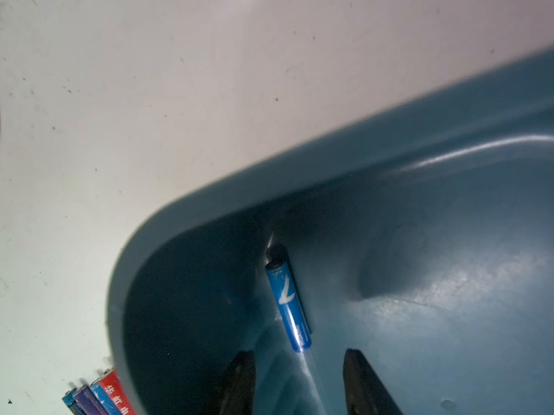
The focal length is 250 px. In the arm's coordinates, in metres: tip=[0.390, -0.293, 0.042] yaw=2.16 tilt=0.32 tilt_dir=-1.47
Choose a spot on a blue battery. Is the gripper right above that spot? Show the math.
Blue battery: at (276, 269)
Going straight down, the gripper lands at: (318, 312)
Error right in the picture ≈ -0.018 m
Error up in the picture ≈ 0.023 m
Picture right, in the arm's axes = (cos(yaw), sin(yaw)) = (cos(2.16), sin(2.16)) = (-0.556, 0.831)
Picture up, in the arm's axes = (-sin(yaw), cos(yaw)) = (-0.831, -0.556)
Move = error right · picture right + error up · picture up = -0.018 · (-0.556, 0.831) + 0.023 · (-0.831, -0.556) = (-0.009, -0.028) m
Goal = tip + move = (0.390, -0.293) + (-0.009, -0.028) = (0.381, -0.321) m
Distance to move = √((-0.009)² + (-0.028)²) = 0.029 m
Lined up (within 0.02 m)? 0.029 ≥ 0.02, so no
